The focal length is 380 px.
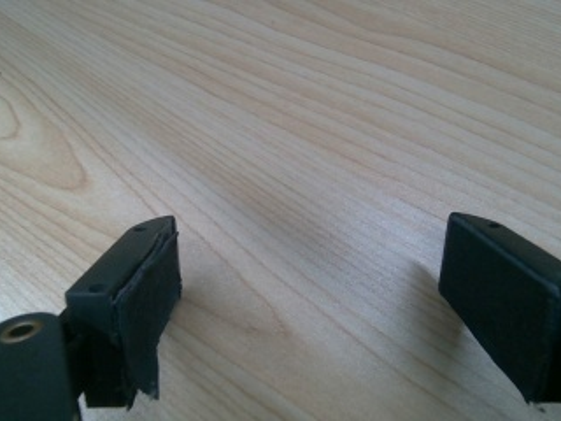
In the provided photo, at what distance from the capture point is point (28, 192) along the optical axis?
126 mm

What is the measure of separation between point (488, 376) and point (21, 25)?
223 mm

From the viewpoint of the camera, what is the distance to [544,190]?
12.6 centimetres

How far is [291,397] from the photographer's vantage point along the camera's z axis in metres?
0.099

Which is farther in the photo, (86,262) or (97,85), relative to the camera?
(97,85)

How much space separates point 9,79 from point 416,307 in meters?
0.173

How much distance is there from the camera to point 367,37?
16.2cm

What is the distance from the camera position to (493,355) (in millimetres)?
76

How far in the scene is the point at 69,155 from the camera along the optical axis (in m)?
0.133

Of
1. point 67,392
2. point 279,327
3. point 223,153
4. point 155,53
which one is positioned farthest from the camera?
point 155,53

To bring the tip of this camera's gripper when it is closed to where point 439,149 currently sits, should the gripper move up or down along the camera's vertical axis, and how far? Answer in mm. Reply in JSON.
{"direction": "up", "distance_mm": 28}

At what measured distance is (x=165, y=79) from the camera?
15.0cm

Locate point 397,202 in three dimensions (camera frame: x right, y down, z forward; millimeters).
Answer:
(38, -3, 124)

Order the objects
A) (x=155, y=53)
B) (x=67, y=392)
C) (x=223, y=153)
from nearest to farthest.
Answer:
(x=67, y=392) < (x=223, y=153) < (x=155, y=53)

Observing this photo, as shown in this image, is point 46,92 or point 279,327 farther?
point 46,92

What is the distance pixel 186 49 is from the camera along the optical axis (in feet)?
0.520

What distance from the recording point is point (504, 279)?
72 mm

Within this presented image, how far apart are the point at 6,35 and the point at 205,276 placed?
146mm

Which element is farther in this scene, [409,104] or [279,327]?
[409,104]

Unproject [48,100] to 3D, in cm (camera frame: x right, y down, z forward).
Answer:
(-8.9, -4.2, 14.5)

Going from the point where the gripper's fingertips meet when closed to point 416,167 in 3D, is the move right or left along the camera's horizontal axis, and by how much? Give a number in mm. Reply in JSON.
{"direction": "right", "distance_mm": 38}

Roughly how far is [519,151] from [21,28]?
0.687ft

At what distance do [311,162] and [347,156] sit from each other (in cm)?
1.3

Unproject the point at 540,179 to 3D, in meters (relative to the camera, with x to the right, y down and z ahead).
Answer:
(0.088, -0.010, 0.128)

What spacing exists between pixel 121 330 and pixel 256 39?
136 millimetres

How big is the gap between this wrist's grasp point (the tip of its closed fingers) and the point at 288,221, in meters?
0.011

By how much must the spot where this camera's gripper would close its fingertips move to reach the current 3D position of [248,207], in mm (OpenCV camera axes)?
(-19, -7, 11)
